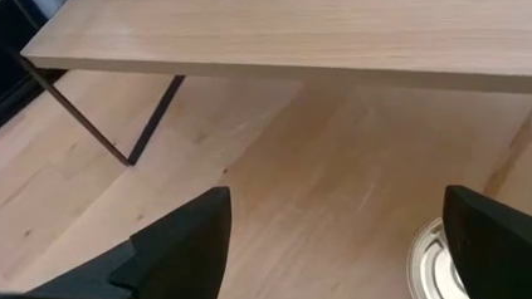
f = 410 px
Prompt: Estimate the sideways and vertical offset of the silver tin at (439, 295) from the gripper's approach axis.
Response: Right by 7.1 cm / down by 10.5 cm.

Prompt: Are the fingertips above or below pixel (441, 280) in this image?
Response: Above.

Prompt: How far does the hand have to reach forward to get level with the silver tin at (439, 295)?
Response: Around 8.6 cm.

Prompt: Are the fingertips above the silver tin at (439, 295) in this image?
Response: Yes.

